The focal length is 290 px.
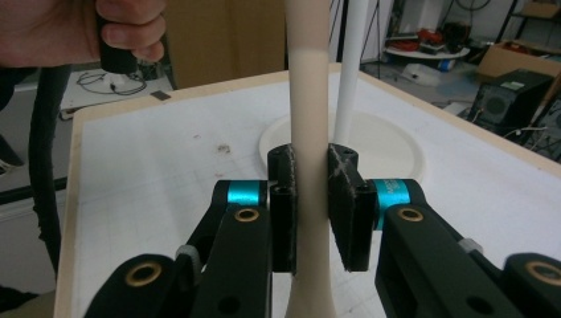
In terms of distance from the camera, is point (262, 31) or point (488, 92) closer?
point (488, 92)

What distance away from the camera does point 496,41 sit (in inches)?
96.58

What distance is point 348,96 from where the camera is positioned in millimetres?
324

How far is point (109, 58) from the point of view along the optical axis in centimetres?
19.7

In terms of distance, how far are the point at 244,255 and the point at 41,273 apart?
1.232 m

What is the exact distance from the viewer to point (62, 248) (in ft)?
0.832

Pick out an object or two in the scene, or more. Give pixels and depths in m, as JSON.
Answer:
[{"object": "handle", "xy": [308, 100], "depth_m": 0.093}]

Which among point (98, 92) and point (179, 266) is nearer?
point (179, 266)

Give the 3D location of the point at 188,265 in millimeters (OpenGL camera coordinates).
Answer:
(-19, -23, -61)

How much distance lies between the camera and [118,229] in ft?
0.890

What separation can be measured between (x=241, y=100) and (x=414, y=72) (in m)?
2.288

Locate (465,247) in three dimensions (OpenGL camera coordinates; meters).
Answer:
(0.039, -0.019, -0.061)

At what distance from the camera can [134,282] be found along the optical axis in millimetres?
52

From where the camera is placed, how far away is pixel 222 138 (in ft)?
1.319

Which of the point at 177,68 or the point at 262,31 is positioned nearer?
the point at 177,68

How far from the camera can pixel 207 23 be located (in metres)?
1.534

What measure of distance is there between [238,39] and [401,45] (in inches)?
64.83

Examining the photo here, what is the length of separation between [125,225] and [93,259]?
1.51 inches
